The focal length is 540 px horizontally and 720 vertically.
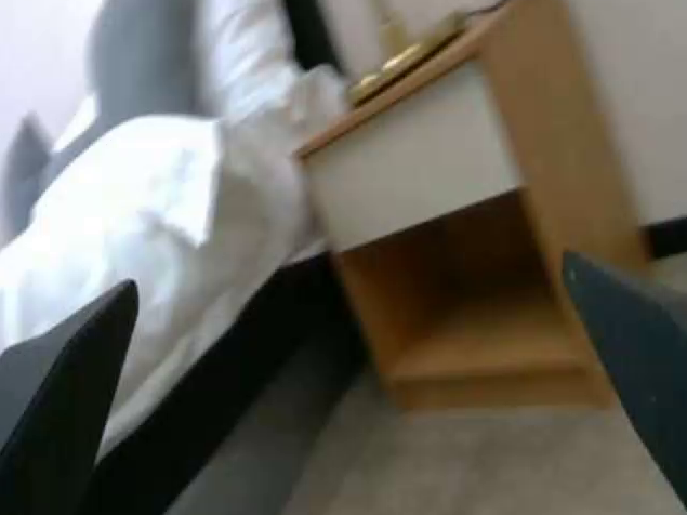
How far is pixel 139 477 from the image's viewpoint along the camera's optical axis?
2.557 feet

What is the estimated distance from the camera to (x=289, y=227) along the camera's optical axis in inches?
35.86

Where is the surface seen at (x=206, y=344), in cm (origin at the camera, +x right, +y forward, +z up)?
(-21.5, 82.8, -10.2)

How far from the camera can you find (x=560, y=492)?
2.370ft

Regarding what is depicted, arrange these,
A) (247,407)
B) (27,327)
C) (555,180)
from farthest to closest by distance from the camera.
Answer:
1. (247,407)
2. (555,180)
3. (27,327)

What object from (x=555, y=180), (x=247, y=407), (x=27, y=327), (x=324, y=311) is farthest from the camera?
(x=324, y=311)

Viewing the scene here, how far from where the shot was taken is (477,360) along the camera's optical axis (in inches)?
36.30

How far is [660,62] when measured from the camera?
0.87 m

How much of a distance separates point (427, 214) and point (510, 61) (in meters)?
0.20

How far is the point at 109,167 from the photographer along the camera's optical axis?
0.83 metres

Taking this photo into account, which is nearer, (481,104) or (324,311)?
(481,104)

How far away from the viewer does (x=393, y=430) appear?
103.5 cm

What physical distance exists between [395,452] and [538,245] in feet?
1.36

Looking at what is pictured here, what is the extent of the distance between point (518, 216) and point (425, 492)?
0.46 meters

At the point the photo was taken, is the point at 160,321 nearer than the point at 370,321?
Yes

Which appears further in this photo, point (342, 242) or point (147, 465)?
point (342, 242)

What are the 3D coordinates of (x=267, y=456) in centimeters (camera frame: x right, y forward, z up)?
(-14.4, 101.4, -28.0)

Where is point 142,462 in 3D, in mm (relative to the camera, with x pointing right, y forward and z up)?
(-299, 785, -228)

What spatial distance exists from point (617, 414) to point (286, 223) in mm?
535

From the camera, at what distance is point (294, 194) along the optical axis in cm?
93.0

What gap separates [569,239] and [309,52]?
0.66 metres

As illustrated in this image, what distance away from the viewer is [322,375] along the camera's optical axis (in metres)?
1.21

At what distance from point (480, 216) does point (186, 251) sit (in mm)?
624
